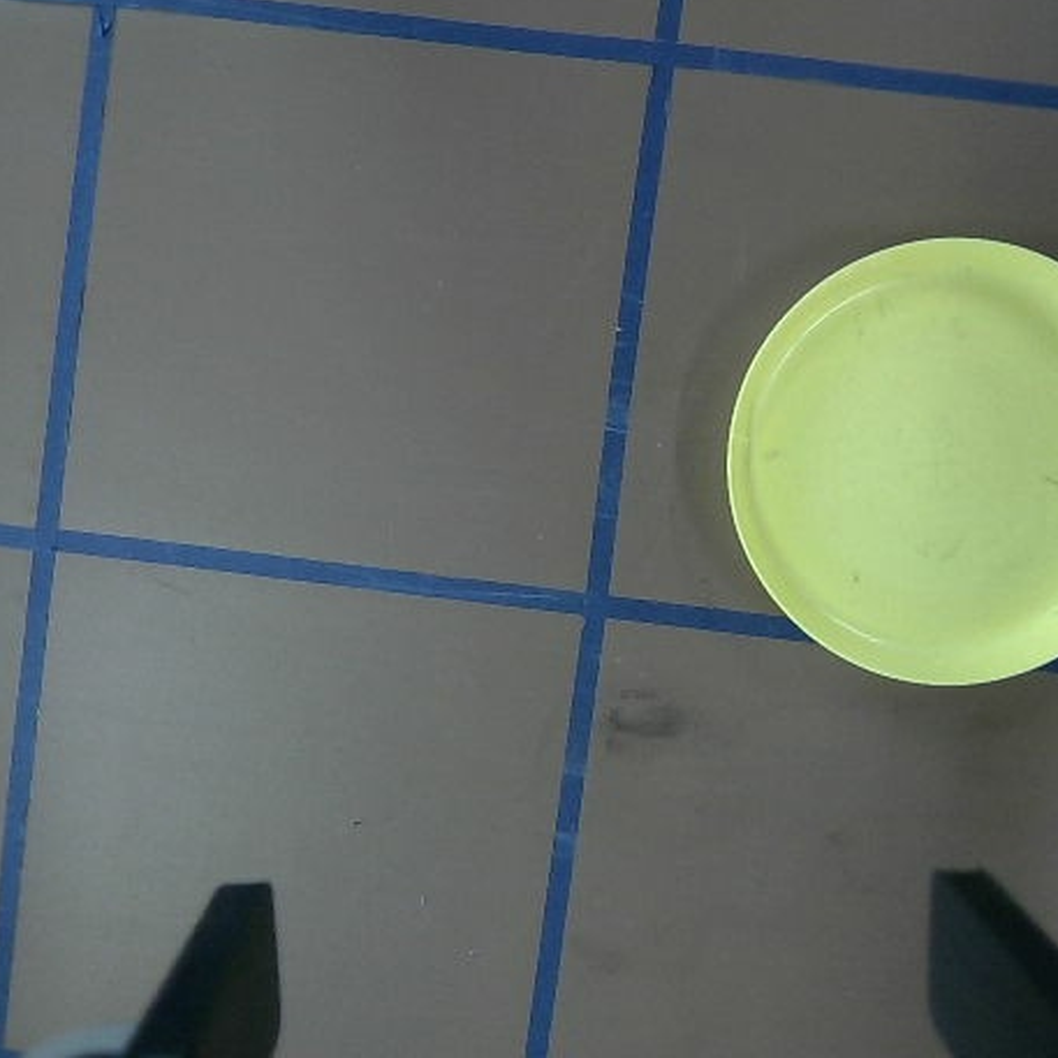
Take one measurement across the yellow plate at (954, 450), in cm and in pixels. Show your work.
Real size ~ 18.5 cm
Edge pixels: (952, 239), (952, 681)
Apparent size = 681 - 239 = 442 px
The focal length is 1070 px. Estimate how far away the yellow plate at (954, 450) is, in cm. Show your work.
Distance = focal length * real size / apparent size = 1070 * 18.5 / 442 = 44.8 cm
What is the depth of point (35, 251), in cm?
46.6
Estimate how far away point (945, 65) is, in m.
0.452
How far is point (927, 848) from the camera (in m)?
0.467
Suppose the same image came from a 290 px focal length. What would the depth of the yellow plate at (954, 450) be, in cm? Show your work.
Distance = focal length * real size / apparent size = 290 * 18.5 / 442 = 12.1 cm
